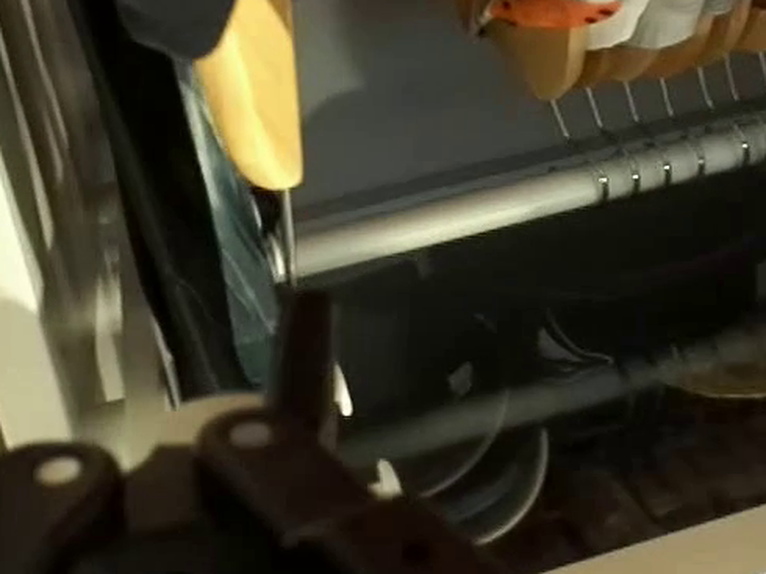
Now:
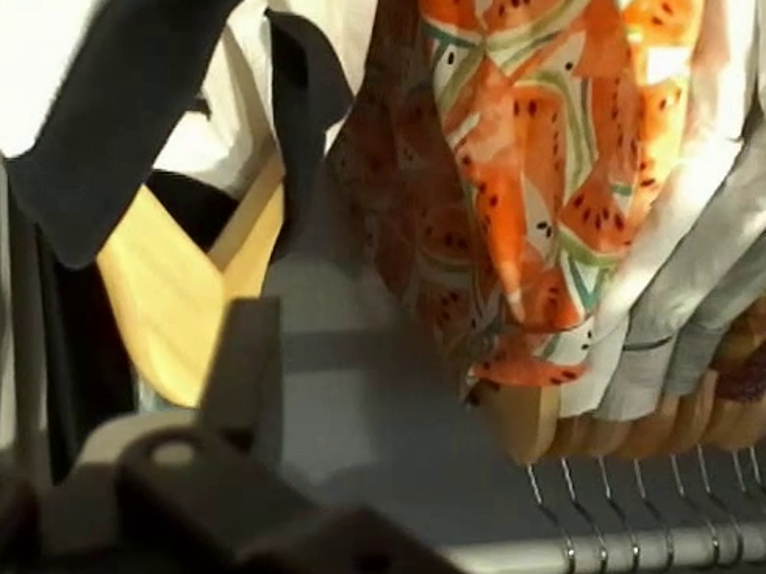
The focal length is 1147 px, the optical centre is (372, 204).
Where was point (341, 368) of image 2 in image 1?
out of view
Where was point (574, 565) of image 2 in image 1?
[607, 191]
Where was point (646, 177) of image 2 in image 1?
out of view
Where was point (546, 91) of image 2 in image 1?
out of view
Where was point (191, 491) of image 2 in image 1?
on the gripper
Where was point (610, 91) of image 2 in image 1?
out of view
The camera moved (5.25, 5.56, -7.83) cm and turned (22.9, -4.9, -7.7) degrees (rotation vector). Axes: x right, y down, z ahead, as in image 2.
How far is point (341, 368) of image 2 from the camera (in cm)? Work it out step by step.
Same point in image 1: out of view, so can't triangulate
Depth ≈ 91.0 cm
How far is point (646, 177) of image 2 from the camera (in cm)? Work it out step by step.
Same point in image 1: out of view, so can't triangulate
Depth ≈ 53.5 cm
